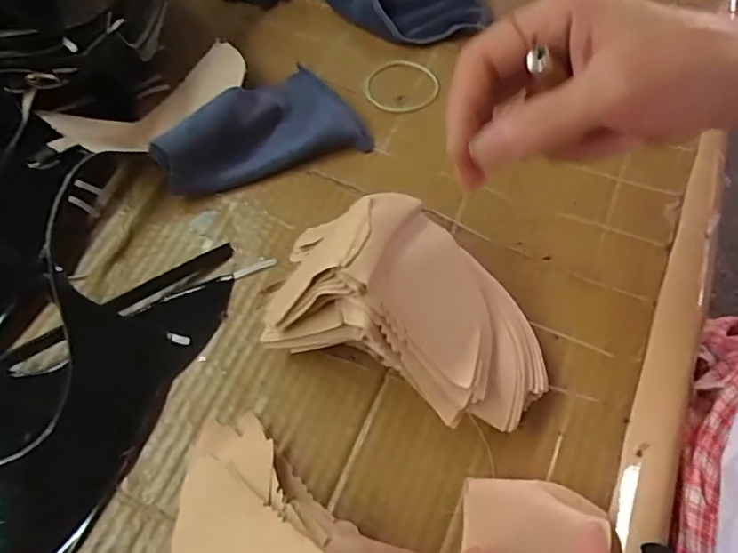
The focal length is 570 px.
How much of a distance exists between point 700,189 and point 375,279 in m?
0.25

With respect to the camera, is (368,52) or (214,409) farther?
(368,52)

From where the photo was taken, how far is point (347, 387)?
0.34m

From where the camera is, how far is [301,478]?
0.32 metres

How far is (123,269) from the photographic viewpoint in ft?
1.27

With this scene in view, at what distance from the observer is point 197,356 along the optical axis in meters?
0.35

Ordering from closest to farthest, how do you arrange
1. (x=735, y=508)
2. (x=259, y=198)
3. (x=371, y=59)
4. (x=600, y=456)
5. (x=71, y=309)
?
(x=735, y=508), (x=600, y=456), (x=71, y=309), (x=259, y=198), (x=371, y=59)

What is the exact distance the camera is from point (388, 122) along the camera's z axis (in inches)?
16.93

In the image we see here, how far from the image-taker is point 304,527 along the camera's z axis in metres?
0.27

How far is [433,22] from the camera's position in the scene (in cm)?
47.3

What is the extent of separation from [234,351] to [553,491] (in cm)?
19.7

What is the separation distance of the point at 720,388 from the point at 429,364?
0.19 metres

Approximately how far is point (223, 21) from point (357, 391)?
0.34m

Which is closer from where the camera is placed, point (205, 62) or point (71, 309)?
point (71, 309)

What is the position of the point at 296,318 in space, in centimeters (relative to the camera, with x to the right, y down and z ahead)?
(-3.8, 2.2, 30.1)

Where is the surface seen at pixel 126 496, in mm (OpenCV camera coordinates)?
(-133, 121, 315)

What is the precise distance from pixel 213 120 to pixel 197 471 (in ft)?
0.75

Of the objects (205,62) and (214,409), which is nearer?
(214,409)

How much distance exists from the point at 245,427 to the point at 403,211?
0.15 metres

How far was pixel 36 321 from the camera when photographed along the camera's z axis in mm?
371

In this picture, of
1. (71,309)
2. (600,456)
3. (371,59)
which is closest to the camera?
(600,456)

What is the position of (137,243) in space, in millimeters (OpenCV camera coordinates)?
(-160, -23, 396)

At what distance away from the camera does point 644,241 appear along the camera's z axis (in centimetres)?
37.1
